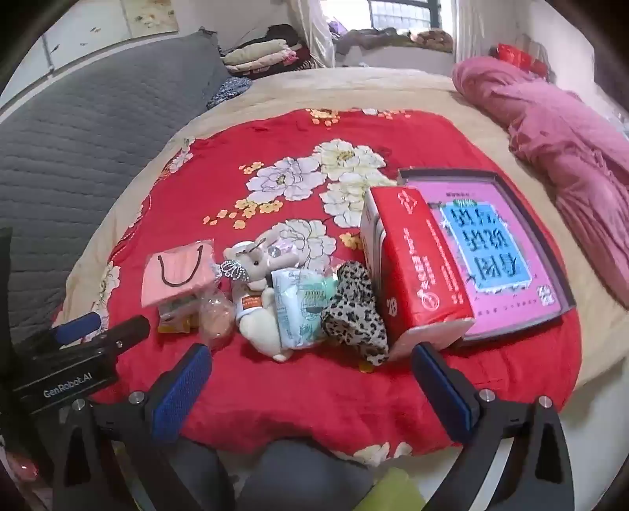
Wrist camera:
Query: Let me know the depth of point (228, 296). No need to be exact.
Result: 30 centimetres
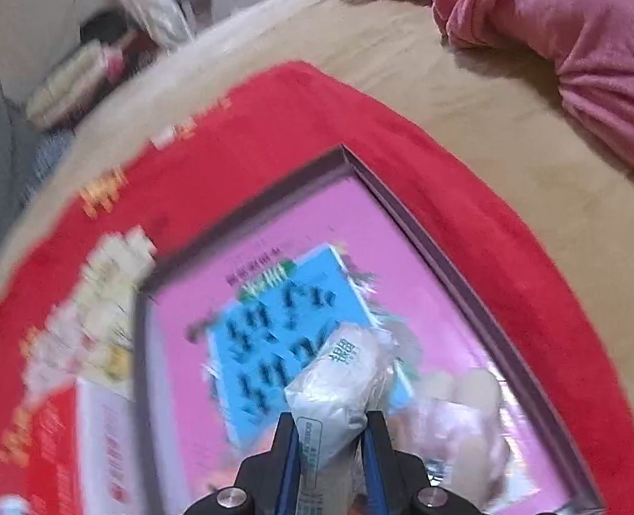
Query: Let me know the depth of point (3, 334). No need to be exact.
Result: 53 centimetres
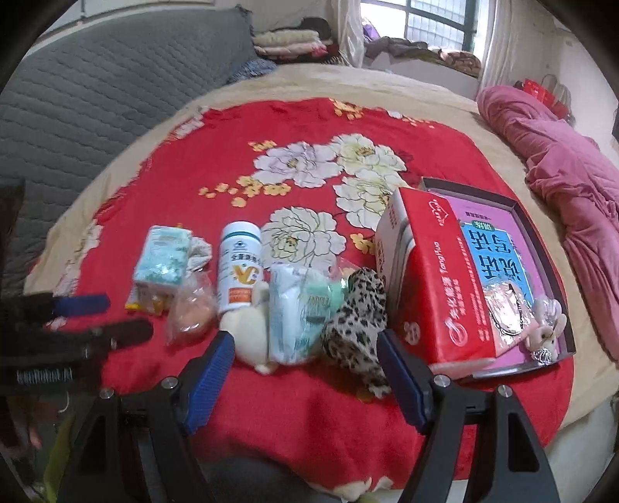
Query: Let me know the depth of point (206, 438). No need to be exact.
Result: 15 centimetres
